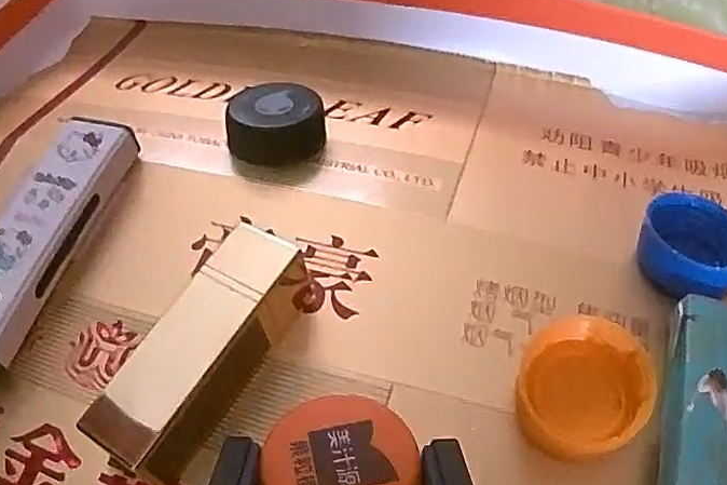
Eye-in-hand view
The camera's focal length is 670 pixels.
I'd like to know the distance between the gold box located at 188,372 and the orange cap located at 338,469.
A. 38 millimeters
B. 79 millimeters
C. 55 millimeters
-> A
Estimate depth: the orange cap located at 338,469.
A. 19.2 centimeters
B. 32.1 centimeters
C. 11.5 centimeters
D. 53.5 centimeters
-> C
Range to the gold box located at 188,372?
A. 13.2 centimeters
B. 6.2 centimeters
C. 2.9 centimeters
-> A
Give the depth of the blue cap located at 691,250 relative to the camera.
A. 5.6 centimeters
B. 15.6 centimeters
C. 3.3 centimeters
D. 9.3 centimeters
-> B
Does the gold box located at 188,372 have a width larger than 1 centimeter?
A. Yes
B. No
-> A
